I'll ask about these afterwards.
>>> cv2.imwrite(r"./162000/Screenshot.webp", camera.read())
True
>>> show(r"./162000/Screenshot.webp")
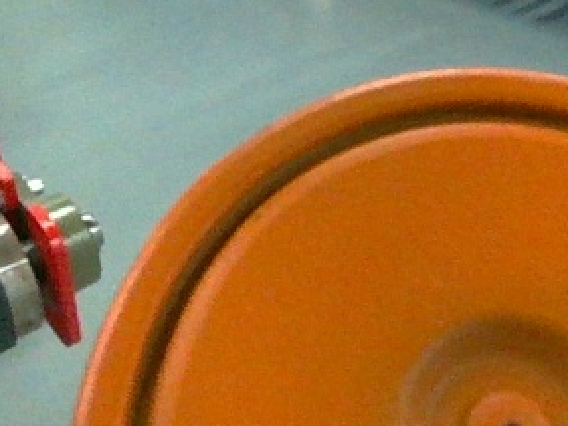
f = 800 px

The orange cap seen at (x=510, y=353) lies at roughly 11.2 centimeters from the camera.
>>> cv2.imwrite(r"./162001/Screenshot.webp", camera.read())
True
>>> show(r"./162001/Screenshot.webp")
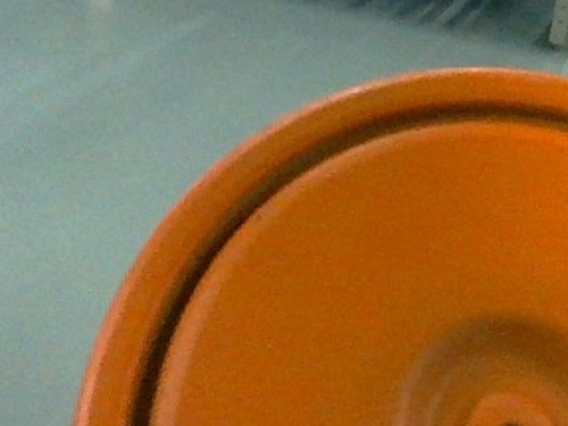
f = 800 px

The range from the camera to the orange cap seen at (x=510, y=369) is 12.3 centimeters.
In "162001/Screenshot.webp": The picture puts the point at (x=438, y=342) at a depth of 12.4 centimeters.
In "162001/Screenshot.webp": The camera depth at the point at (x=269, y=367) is 12.0 centimeters.
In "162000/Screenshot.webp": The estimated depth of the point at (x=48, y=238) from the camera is 47.8 centimeters.
